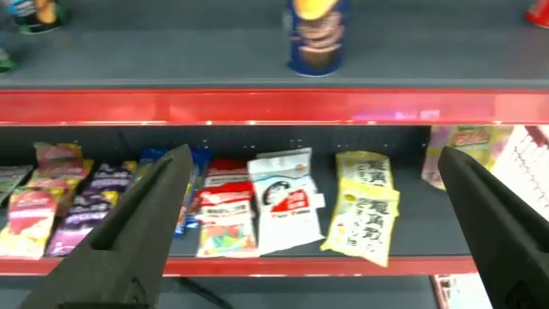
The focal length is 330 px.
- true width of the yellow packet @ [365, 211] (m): 0.125
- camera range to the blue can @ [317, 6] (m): 0.310
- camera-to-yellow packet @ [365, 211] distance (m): 0.714
